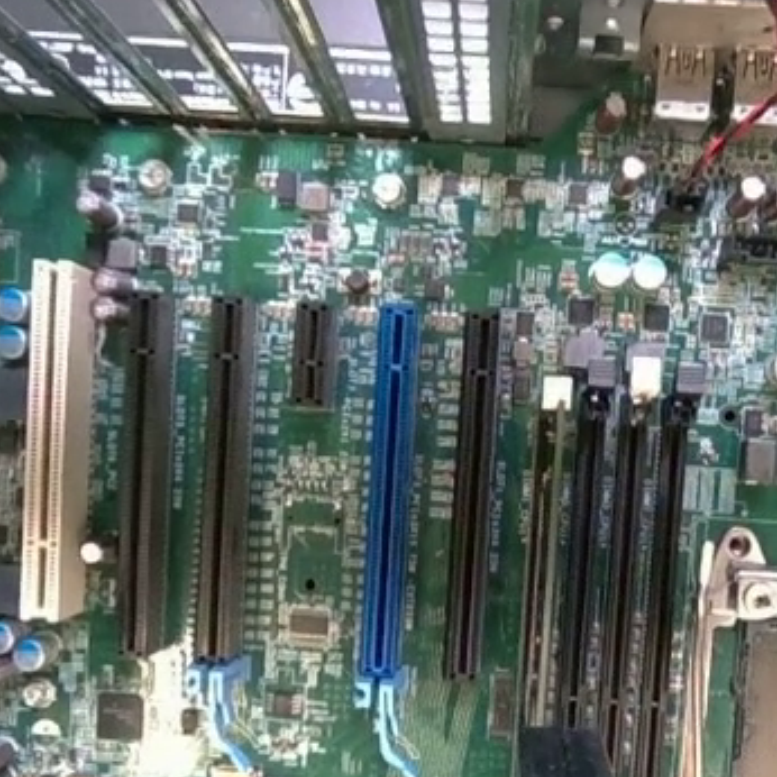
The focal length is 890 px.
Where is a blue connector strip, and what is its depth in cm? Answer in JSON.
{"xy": [391, 441], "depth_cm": 21.6}
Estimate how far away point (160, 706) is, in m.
0.226
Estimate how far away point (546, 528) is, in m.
0.221
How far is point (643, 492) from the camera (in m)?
0.220
